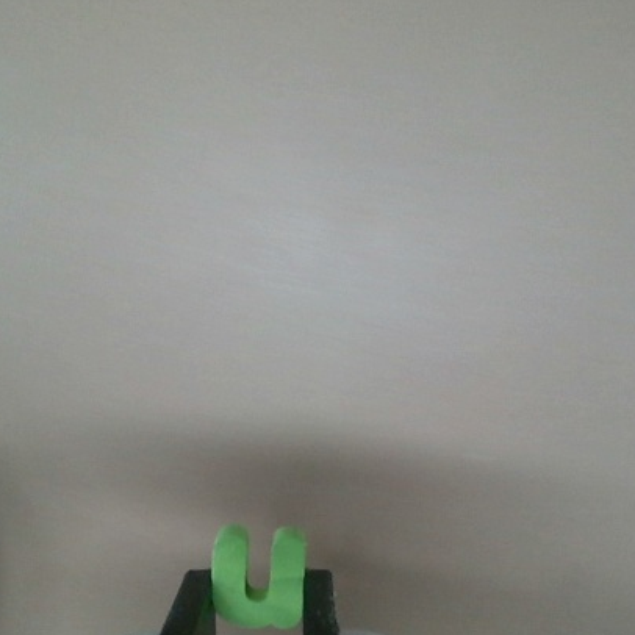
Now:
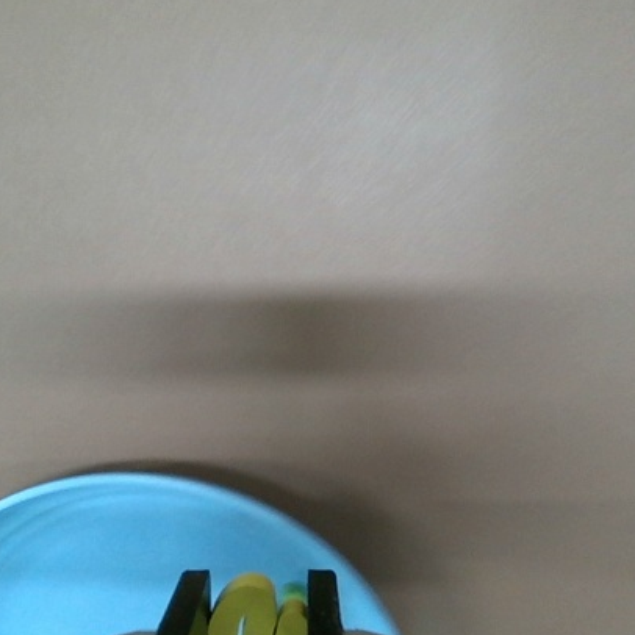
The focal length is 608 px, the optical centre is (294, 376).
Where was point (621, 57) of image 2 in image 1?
[225, 144]
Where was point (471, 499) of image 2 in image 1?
[74, 459]
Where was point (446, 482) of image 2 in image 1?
[56, 440]
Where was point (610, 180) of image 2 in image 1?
[208, 228]
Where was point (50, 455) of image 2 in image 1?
out of view
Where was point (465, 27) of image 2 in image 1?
[121, 101]
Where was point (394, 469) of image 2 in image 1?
[18, 420]
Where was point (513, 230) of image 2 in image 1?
[134, 250]
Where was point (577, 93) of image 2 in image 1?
[192, 161]
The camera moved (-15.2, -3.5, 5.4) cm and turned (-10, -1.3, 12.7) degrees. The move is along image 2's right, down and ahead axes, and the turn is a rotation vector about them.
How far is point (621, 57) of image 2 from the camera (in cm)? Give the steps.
Match in image 1: (225, 144)
Lens distortion: small
Without the rotation = (225, 144) rotated by (10, 1.3, -12.7) degrees = (168, 36)
Parallax in x = 168 - 621 = -453 px
Pixels from centre = 168 - 294 = -126 px
Depth = (focal length × move right - pixels from centre × move ahead) / parallax = (608 × (-15.2) - (-126) × 5.4) / (-453) = (-9241.6 - (-680.4)) / (-453) = -8561.2 / (-453) = 18.9 cm
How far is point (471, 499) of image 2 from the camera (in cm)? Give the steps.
Match in image 1: (74, 459)
Lens distortion: small
Without the rotation = (74, 459) rotated by (10, 1.3, -12.7) degrees = (104, 397)
Parallax in x = 104 - 471 = -367 px
Pixels from centre = 104 - 294 = -190 px
Depth = (focal length × move right - pixels from centre × move ahead) / parallax = (608 × (-15.2) - (-190) × 5.4) / (-367) = (-9241.6 - (-1026)) / (-367) = -8215.6 / (-367) = 22.4 cm
